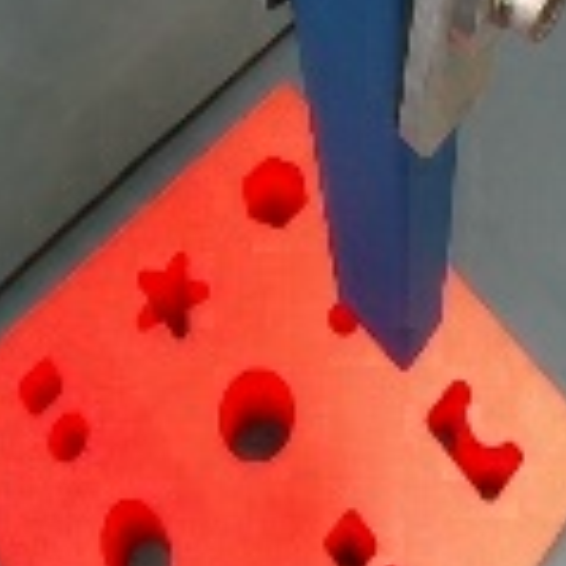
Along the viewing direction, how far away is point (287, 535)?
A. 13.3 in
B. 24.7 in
A
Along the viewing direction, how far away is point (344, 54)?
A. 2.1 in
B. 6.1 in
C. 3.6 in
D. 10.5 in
B
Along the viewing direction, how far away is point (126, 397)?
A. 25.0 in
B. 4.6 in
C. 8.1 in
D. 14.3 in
D
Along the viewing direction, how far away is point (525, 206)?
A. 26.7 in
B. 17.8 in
B
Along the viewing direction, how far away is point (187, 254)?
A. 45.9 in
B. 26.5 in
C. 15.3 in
C
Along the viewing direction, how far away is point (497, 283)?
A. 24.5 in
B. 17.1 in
B
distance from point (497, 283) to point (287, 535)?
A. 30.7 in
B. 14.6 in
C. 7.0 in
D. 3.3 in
C
